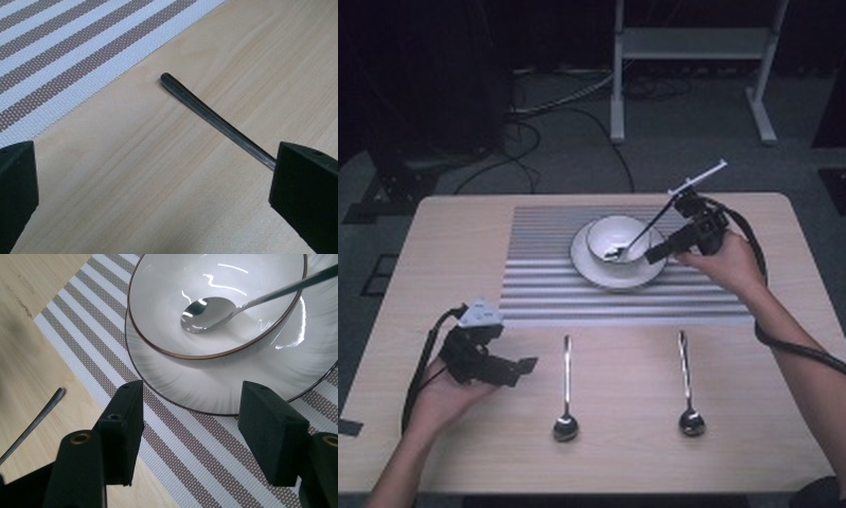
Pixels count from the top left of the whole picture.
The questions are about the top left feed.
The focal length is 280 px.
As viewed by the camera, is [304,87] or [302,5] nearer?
[304,87]

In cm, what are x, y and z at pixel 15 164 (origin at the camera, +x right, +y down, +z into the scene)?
(-4.4, 1.1, 7.6)

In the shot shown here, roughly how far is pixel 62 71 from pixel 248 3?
16.4 centimetres

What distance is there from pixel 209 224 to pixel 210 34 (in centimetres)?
13.9

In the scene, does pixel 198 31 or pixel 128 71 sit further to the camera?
pixel 198 31

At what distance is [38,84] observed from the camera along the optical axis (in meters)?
0.166

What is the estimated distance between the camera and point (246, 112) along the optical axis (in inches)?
7.29

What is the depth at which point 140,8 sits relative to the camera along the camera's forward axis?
0.219 m

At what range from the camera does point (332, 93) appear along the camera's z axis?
20.7 cm

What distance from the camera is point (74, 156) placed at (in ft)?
0.482

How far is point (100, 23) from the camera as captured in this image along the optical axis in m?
0.202

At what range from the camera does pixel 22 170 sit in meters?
0.080

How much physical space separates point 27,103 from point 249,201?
0.136 meters

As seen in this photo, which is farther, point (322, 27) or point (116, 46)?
point (322, 27)

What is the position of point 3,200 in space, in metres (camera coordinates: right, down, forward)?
(-0.044, 0.019, 0.068)

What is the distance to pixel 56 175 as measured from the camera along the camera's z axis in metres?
0.139

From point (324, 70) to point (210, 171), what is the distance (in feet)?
0.406
